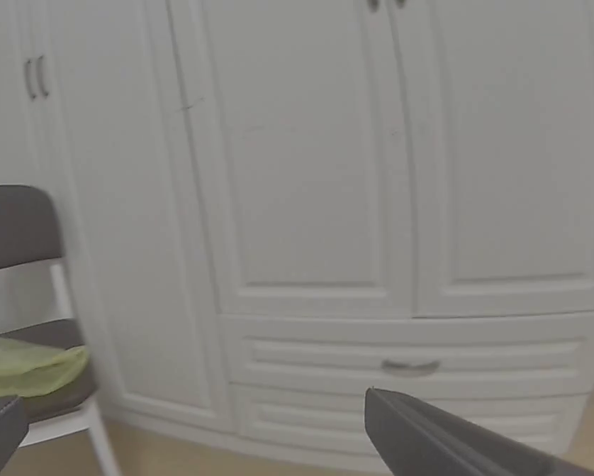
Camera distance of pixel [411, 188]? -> 0.643 m.
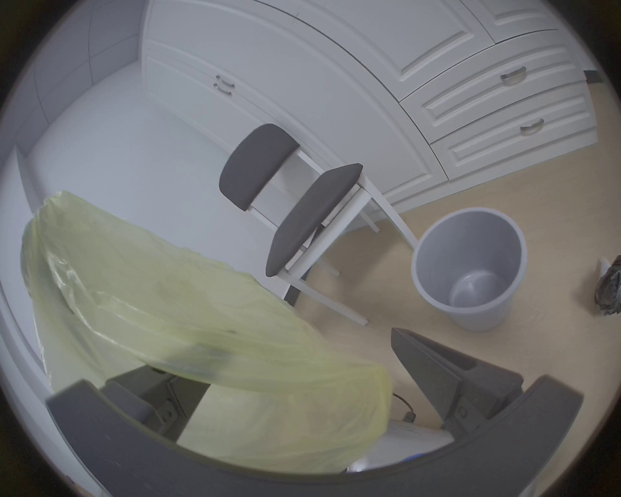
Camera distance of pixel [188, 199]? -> 0.877 m.
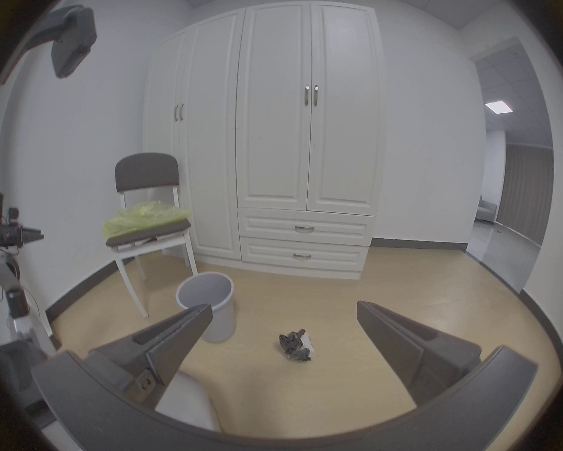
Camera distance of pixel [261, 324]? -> 0.657 m.
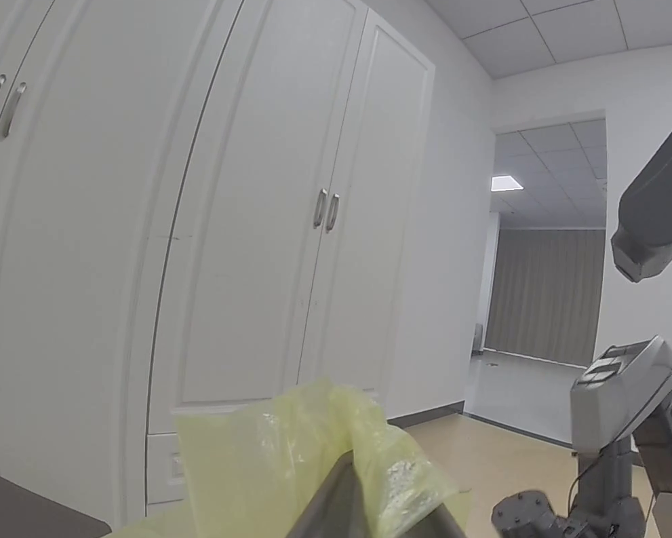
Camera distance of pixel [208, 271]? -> 0.790 m.
